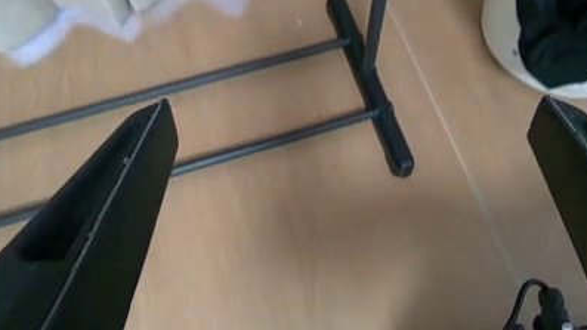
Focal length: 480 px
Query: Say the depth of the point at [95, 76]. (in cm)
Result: 94.6
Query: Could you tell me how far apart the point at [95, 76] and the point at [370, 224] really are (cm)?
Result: 59.2
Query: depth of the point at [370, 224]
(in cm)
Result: 80.7
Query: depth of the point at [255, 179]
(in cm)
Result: 84.6
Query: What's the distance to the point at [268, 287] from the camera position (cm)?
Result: 77.9
